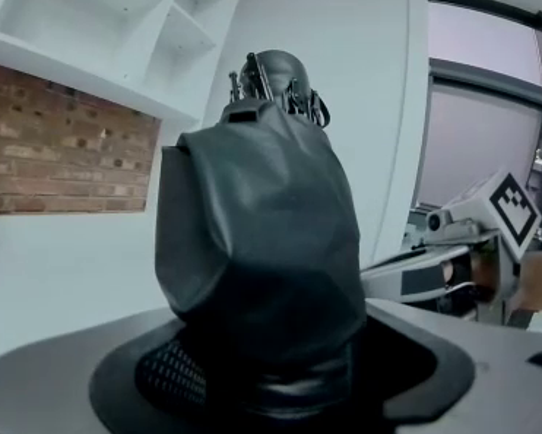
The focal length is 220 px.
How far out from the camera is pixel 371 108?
2.832ft

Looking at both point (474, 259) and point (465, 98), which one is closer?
point (474, 259)

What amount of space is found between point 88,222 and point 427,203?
1592 millimetres

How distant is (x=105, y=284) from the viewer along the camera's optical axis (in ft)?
1.655

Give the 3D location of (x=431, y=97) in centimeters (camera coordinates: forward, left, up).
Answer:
(99.0, -94.7, 69.1)

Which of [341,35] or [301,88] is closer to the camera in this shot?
[301,88]

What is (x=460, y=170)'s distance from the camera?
96.9 cm

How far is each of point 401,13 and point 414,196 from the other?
3.257ft

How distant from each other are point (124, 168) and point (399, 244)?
1.262 m

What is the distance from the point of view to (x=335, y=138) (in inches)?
36.79

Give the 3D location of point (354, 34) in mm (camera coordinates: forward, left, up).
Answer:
(854, -420, 929)

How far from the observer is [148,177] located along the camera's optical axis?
1024mm

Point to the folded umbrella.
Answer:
[253, 235]

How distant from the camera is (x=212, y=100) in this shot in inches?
46.37

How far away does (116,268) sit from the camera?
0.591m

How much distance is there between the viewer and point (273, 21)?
1014 mm

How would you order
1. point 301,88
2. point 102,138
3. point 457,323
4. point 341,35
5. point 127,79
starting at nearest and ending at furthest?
1. point 457,323
2. point 301,88
3. point 127,79
4. point 102,138
5. point 341,35

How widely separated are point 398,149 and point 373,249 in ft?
1.474
